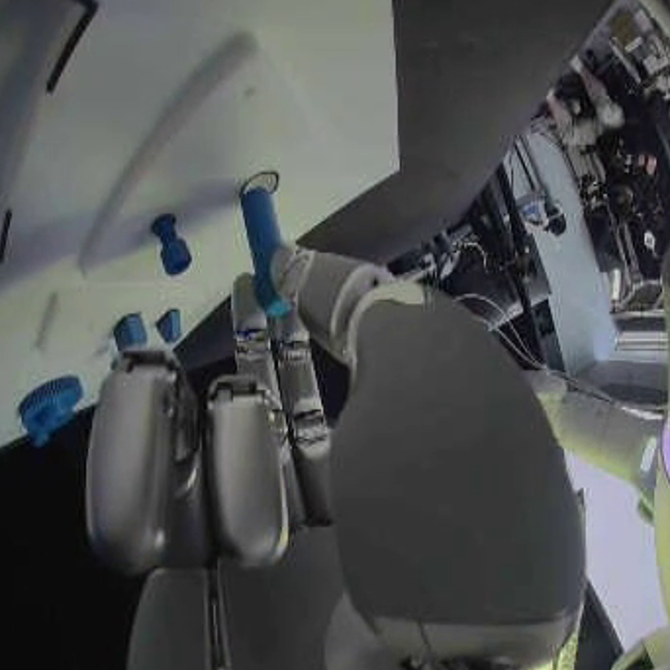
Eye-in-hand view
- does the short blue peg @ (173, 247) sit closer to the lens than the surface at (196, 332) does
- yes
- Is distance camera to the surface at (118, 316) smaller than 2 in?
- no
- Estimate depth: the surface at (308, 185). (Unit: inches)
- 6.4 in
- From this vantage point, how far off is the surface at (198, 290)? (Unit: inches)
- 7.7 in
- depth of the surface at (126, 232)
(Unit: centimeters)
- 9.3 cm
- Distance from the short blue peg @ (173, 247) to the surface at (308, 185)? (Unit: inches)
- 3.6 in
